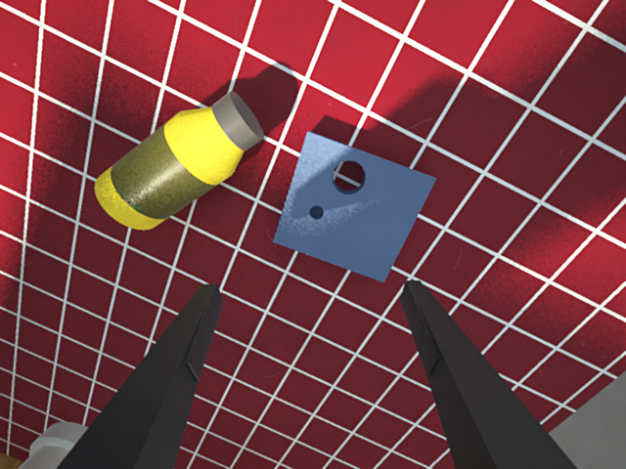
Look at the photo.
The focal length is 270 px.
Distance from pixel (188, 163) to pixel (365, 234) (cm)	11.5 cm
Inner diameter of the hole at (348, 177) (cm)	2.1 cm
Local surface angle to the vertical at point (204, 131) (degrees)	65 deg
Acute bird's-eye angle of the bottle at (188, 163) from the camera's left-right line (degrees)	31 deg
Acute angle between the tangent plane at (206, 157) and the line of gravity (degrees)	54 deg
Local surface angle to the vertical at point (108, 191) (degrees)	73 deg
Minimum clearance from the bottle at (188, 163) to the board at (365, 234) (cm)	2.4 cm
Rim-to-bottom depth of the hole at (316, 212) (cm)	1.1 cm
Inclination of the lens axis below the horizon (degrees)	70 deg
